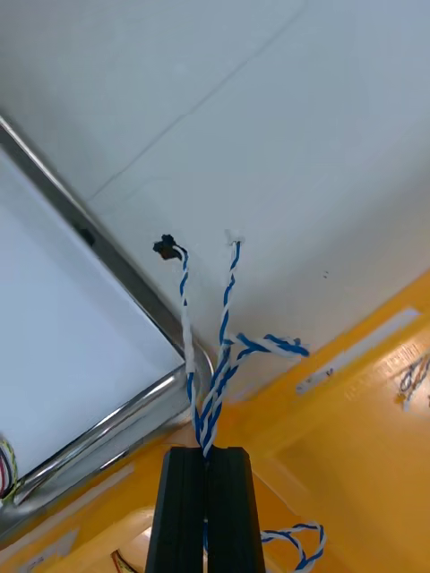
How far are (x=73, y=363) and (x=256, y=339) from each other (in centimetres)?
13.5

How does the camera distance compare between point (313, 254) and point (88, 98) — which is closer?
point (88, 98)

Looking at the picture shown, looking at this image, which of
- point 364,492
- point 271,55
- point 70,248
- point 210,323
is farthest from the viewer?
point 364,492

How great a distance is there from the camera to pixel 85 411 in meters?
0.268

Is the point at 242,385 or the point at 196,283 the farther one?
the point at 242,385

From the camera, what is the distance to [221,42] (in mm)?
205

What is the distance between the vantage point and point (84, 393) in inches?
10.39

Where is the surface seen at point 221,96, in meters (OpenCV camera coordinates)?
(0.009, -0.115, 0.213)

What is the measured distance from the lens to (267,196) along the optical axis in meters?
0.231

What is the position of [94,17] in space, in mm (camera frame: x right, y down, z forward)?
(-64, -154, 200)

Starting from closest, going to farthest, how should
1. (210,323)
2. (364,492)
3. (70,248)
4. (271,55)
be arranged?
1. (271,55)
2. (70,248)
3. (210,323)
4. (364,492)

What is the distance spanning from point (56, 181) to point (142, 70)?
0.280 feet

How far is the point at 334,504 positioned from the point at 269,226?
0.810 feet

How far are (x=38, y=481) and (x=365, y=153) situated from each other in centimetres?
34.3

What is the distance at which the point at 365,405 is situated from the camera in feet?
0.896

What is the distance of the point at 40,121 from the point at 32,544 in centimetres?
32.6

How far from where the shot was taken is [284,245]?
0.788 feet

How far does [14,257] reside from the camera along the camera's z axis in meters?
0.234

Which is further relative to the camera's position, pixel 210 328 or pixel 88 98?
pixel 210 328

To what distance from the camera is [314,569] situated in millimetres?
294

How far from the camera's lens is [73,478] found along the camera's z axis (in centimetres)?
25.9

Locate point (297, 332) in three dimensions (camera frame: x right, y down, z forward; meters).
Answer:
(0.066, 0.034, 0.258)

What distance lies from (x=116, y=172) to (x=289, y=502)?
297 mm
